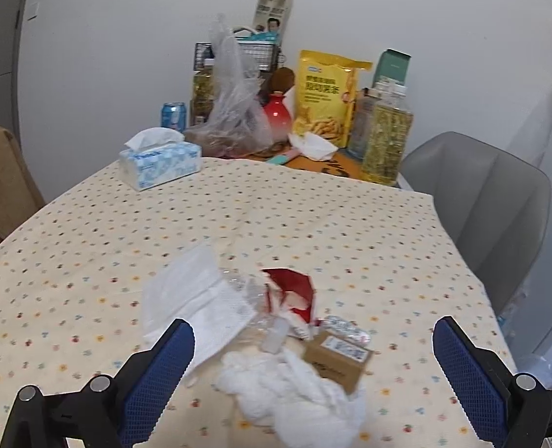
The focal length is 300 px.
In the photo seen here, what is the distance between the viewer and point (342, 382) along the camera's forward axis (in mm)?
192

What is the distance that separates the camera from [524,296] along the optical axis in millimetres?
902

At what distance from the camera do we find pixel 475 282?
350mm

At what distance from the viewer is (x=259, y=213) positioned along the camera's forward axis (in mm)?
450

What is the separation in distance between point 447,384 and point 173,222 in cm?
38.3

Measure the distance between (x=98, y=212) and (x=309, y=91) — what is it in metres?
0.611

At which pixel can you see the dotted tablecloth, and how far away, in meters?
(68,295), 0.256 meters

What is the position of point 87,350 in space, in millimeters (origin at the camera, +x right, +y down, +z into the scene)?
(-169, 106, 208)

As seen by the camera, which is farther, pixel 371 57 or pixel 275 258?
pixel 371 57

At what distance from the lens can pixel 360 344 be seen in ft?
0.710

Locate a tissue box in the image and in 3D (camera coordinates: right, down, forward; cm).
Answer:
(161,159), at (-19.9, -11.1, 48.5)

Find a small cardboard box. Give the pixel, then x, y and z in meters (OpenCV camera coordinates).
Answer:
(337, 361), at (0.042, 0.098, 0.195)

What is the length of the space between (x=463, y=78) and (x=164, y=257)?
110.3 centimetres

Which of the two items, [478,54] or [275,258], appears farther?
[478,54]

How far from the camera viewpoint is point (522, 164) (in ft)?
1.975

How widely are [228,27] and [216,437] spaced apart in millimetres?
786

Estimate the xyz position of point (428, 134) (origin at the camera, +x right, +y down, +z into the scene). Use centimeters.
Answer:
(54.9, -33.5, 96.6)

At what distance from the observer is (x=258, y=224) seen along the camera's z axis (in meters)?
0.425

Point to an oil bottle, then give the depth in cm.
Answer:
(386, 139), 58.8 cm

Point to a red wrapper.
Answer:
(290, 291)

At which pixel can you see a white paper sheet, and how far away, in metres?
[195,295], 0.235 metres

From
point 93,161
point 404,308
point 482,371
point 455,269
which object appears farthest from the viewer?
point 93,161

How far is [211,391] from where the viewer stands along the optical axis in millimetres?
198
